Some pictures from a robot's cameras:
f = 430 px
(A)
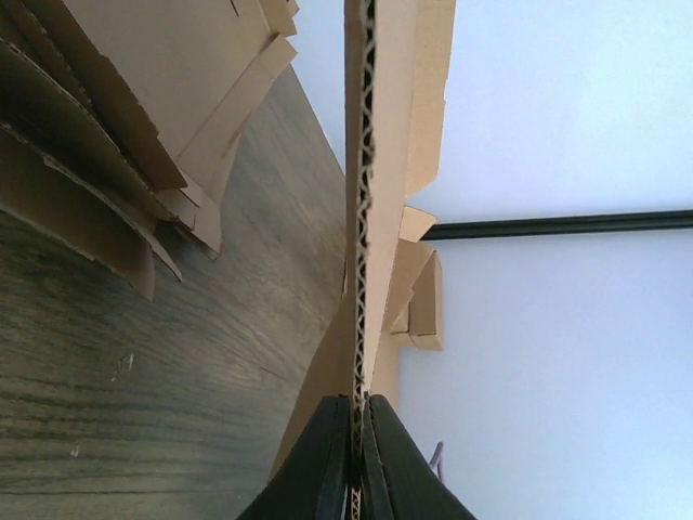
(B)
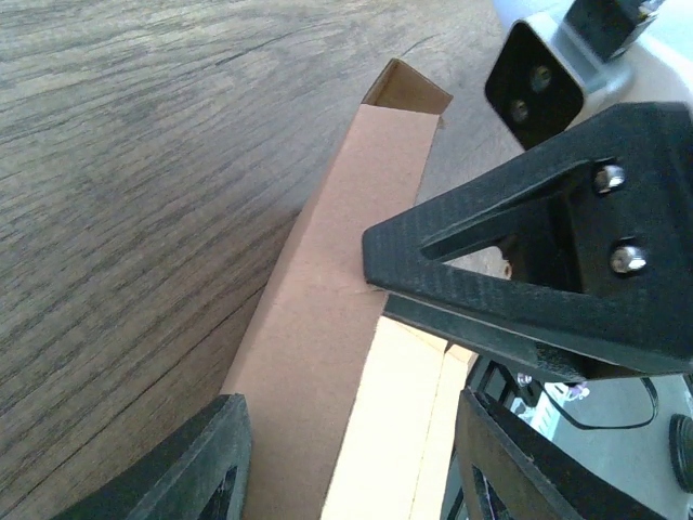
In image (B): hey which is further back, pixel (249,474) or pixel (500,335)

Pixel (500,335), I'd say.

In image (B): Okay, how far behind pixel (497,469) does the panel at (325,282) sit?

Approximately 0.042 meters.

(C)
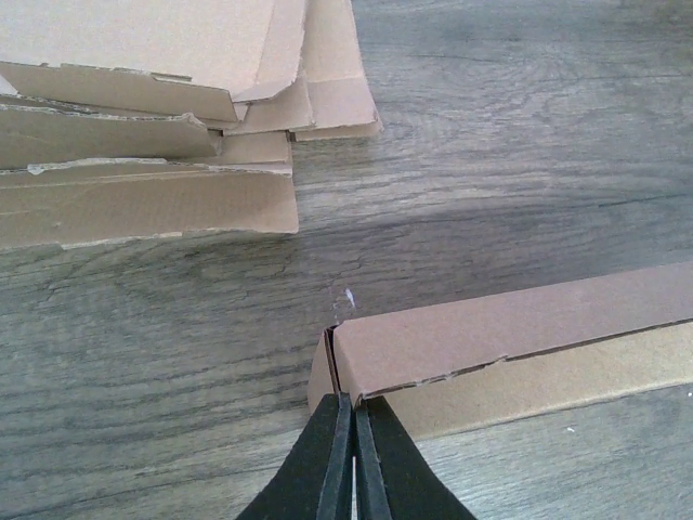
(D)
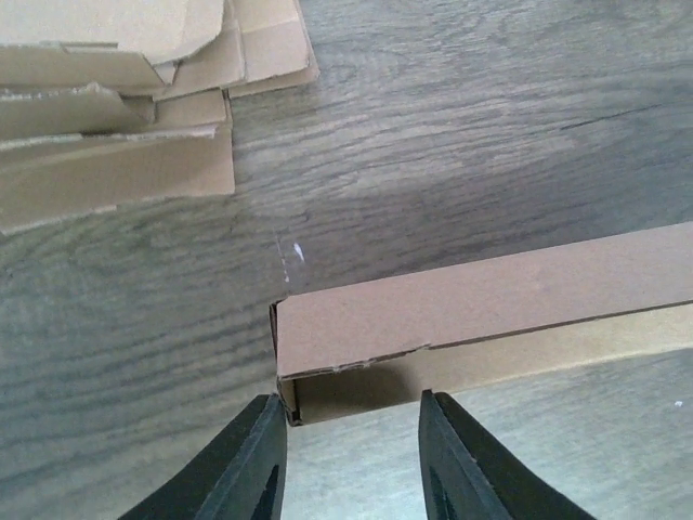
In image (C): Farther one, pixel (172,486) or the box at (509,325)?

Pixel (172,486) is further away.

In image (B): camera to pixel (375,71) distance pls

Looks like 0.359 meters.

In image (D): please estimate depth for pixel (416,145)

0.269 meters.

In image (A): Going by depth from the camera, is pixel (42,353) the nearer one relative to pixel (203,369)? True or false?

true

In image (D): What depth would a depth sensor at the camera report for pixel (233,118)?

0.268 meters, roughly.

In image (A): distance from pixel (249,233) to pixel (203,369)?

Looks like 0.156 meters.

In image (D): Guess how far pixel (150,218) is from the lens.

0.249 meters.

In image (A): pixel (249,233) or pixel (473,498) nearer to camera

Pixel (249,233), by the look of it.

